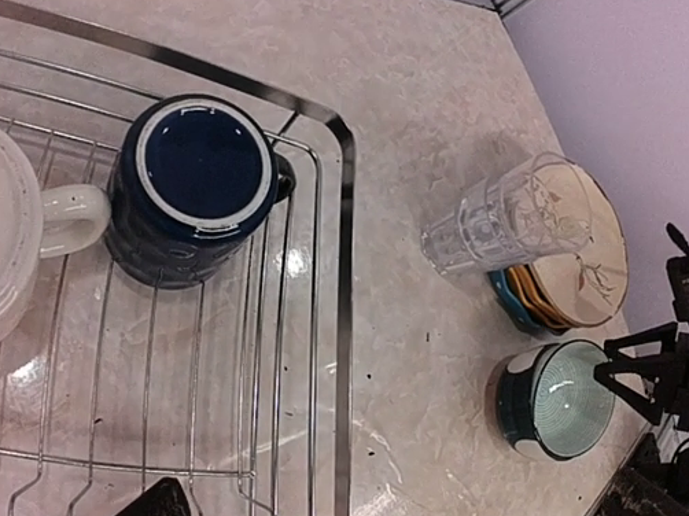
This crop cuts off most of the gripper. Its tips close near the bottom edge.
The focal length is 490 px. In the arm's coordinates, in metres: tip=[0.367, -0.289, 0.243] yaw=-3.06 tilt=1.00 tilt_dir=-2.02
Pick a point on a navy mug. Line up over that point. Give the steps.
Navy mug: at (198, 176)
Spot straight below the gripper: (165, 453)
Offset right in the image ≈ -0.021 m, after correcting for the viewing angle (in raw pixels, the point is right of the landing spot)
Offset up in the image ≈ 0.131 m
Image right, in the arm's axes = (cos(yaw), sin(yaw)) = (cos(-3.06), sin(-3.06)) = (-0.997, -0.082)
Image up, in the arm's axes = (-sin(yaw), cos(yaw)) = (0.082, -0.997)
Move = offset right * image right + offset up * image up = -0.021 * (-0.997, -0.082) + 0.131 * (0.082, -0.997) = (0.032, -0.129) m
New position = tip + move = (0.367, -0.289) + (0.032, -0.129) = (0.399, -0.418) m
Distance to move = sqrt(0.032^2 + (-0.129)^2) = 0.133 m
Lined up before moving (within 0.02 m)? 0.133 >= 0.02, so no
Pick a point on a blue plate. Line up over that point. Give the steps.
Blue plate: at (512, 305)
Spot straight below the gripper: (165, 453)
Offset right in the image ≈ 0.324 m
Offset up in the image ≈ 0.144 m
Image right, in the arm's axes = (cos(yaw), sin(yaw)) = (cos(-3.06), sin(-3.06)) = (-0.997, -0.082)
Image up, in the arm's axes = (-sin(yaw), cos(yaw)) = (0.082, -0.997)
Move = offset right * image right + offset up * image up = 0.324 * (-0.997, -0.082) + 0.144 * (0.082, -0.997) = (-0.311, -0.170) m
New position = tip + move = (0.367, -0.289) + (-0.311, -0.170) = (0.056, -0.459) m
Distance to move = sqrt((-0.311)^2 + (-0.170)^2) = 0.354 m
Lined up before moving (within 0.02 m)? 0.354 >= 0.02, so no
